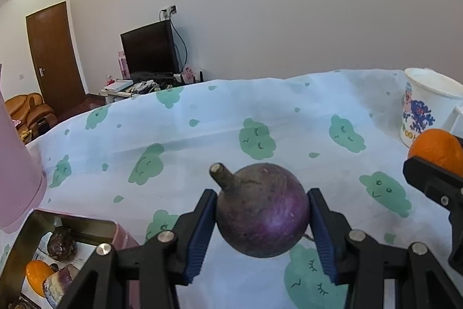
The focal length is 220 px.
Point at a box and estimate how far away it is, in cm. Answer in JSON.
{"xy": [93, 232], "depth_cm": 13.9}
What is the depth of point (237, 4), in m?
1.185
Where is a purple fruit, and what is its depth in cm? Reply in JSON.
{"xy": [263, 207], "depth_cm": 9.1}
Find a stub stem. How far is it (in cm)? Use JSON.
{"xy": [228, 181], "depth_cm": 9.5}
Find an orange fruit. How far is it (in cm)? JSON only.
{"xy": [440, 147], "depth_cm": 9.9}
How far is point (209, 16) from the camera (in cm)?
131.3
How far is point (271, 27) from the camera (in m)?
1.180
